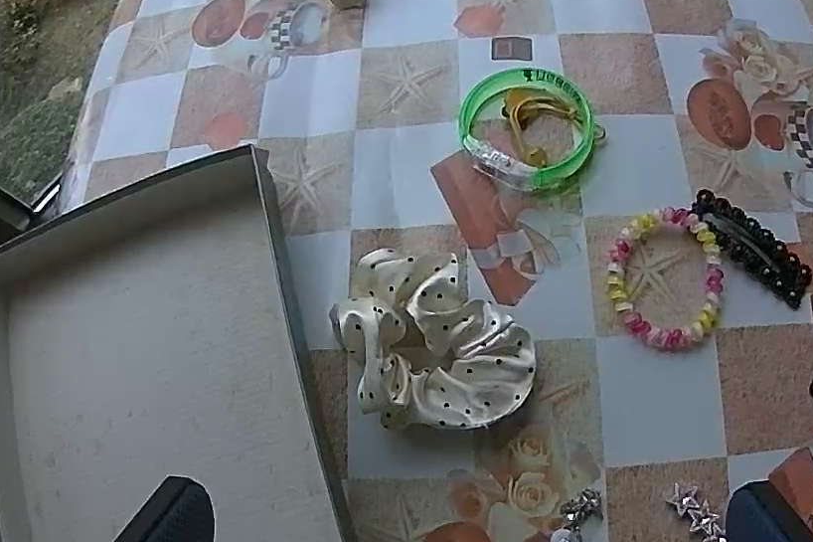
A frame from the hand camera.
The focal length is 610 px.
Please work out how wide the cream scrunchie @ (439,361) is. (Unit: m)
0.094 m.
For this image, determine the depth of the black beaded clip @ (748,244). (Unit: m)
0.311 m.
